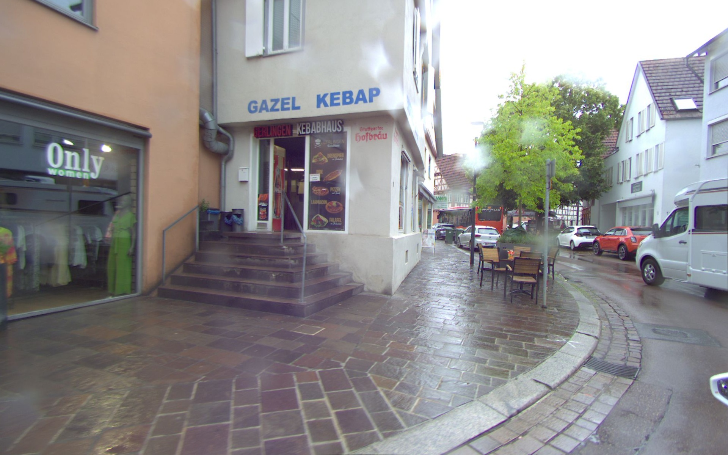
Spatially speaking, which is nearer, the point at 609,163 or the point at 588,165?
the point at 588,165

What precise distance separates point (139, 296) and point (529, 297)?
26.2ft

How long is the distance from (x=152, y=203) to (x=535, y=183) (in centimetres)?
1015

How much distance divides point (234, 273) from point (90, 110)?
3.23 m

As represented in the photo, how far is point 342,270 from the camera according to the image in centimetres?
762

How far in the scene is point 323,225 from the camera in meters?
7.87

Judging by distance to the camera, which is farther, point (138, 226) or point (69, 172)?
point (138, 226)

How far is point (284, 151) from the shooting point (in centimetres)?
1101

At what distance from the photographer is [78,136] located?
563 centimetres

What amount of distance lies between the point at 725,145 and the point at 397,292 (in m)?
17.0

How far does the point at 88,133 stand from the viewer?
5749mm

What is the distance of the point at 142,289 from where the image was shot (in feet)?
21.7

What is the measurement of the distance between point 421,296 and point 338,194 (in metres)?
2.61

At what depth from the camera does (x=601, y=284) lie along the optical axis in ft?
32.3

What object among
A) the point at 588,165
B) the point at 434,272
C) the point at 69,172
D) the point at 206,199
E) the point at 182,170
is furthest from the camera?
the point at 588,165

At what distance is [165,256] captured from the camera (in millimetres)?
7004

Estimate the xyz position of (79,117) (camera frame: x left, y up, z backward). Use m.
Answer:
(4.19, 1.58, -5.44)

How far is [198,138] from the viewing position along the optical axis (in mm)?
8151

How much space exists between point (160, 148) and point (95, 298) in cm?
268

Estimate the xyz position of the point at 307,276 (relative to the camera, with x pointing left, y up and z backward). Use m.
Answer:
(1.05, -0.79, -6.60)

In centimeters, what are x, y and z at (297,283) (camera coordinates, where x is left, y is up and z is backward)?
(116, -85, -624)

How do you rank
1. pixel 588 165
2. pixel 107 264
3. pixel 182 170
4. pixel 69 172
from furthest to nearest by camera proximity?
1. pixel 588 165
2. pixel 182 170
3. pixel 107 264
4. pixel 69 172

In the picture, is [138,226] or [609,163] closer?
[138,226]
